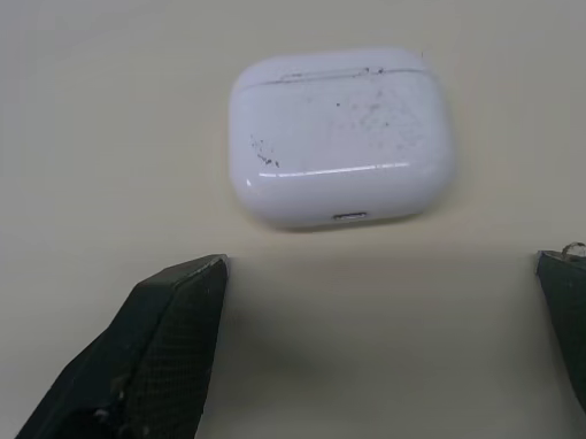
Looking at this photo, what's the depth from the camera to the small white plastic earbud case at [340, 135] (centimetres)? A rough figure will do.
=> About 9 cm.
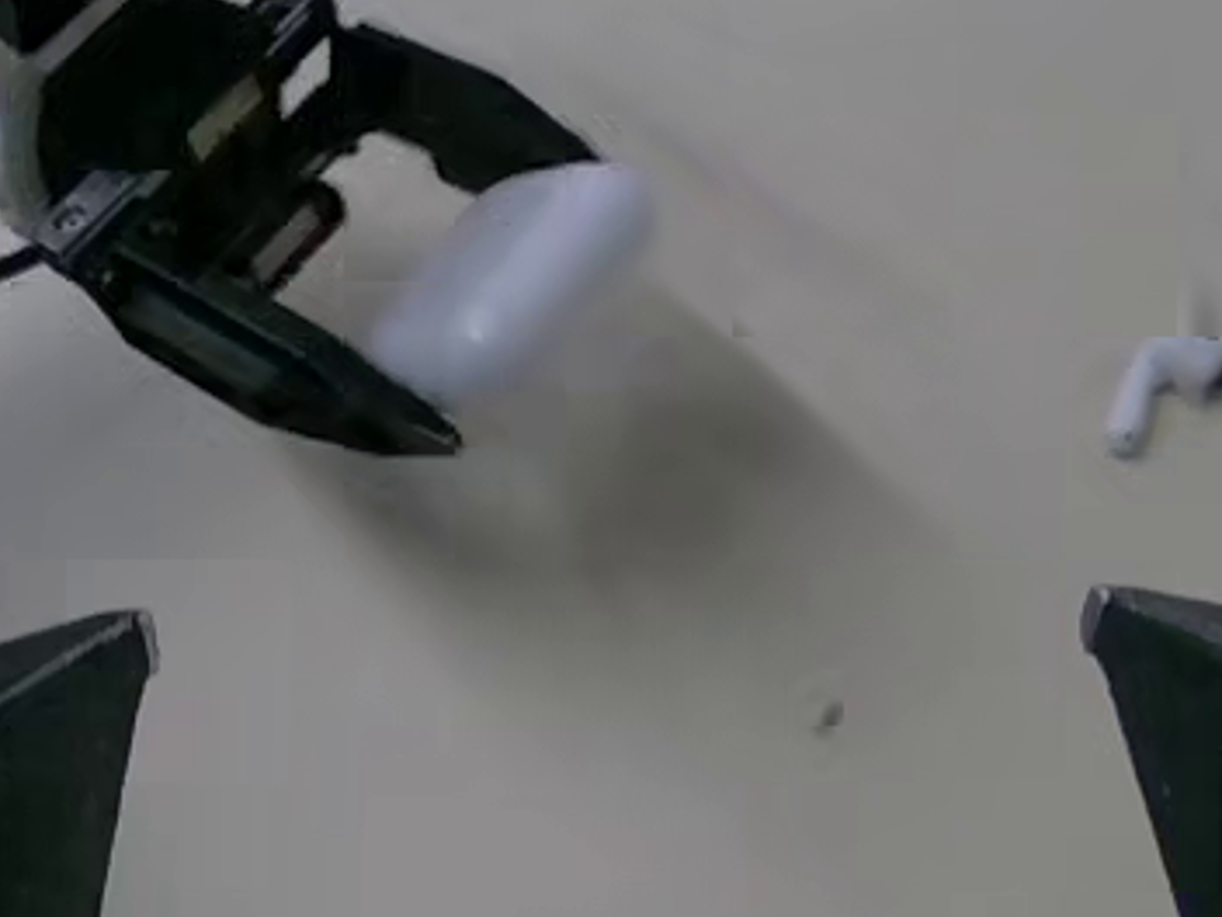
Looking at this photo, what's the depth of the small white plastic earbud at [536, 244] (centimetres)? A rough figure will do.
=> About 25 cm.
